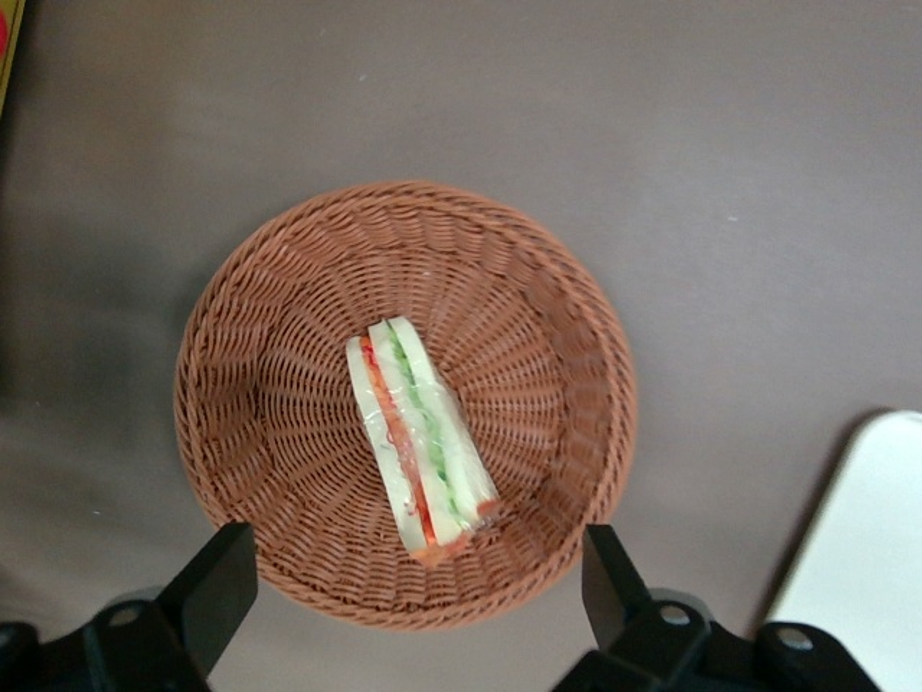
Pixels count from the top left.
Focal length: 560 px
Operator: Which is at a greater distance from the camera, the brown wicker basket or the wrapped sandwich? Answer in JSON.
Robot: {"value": "brown wicker basket"}
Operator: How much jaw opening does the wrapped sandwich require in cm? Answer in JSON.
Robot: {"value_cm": 5.5}
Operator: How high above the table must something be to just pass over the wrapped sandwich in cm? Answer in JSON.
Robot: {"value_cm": 13.1}
